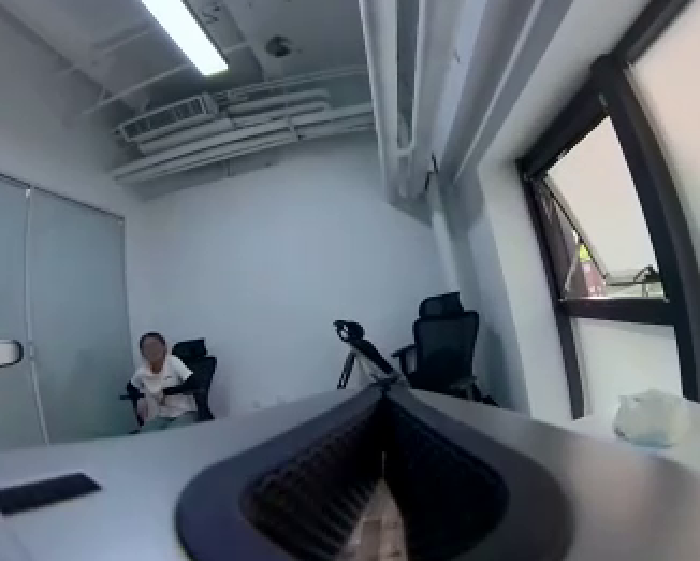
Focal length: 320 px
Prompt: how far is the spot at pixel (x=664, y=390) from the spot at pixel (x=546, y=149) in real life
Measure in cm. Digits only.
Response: 122

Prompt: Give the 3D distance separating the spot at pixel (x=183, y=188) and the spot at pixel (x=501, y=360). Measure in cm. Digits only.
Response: 339

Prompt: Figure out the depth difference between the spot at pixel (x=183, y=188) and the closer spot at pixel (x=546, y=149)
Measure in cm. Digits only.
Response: 185

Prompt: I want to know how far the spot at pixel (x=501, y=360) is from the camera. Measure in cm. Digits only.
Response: 213

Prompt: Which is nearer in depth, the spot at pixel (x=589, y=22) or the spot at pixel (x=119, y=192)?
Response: spot at pixel (x=589, y=22)

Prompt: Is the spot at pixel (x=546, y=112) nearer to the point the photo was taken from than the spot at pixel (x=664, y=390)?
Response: no

